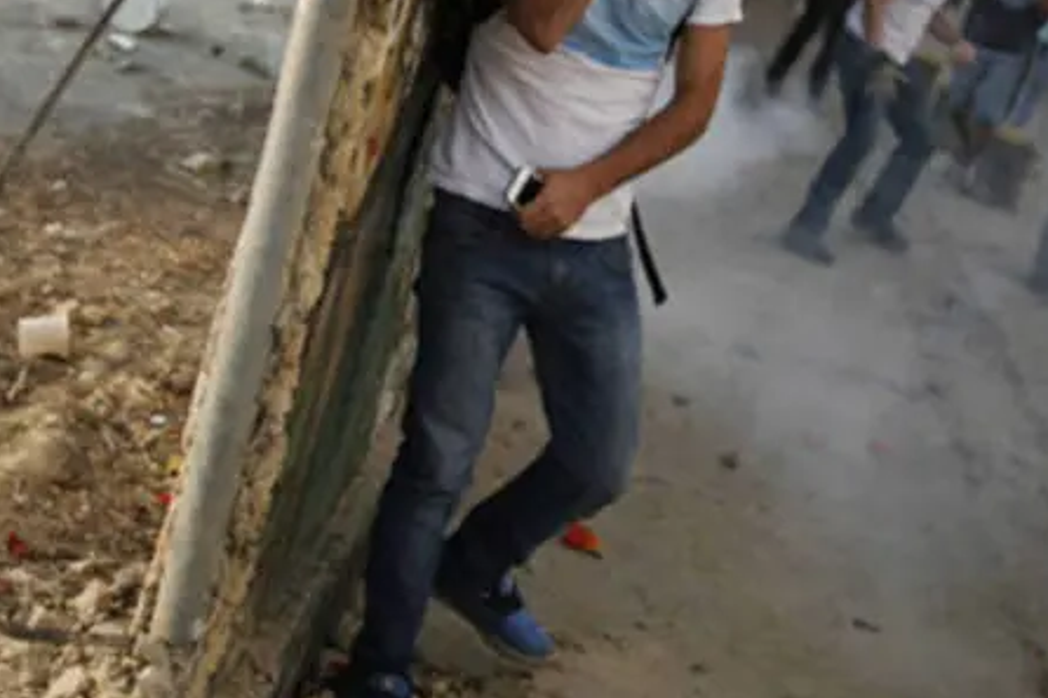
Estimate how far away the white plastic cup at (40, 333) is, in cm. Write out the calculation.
Edge pixels: (15, 333), (72, 333)
Physical span ≈ 14.2 cm
Span in pixels = 72 - 15 = 57 px
Focal length ≈ 1550 px
Distance from the camera = focal length * physical span / span in pixels = 1550 * 14.2 / 57 = 386.1 cm
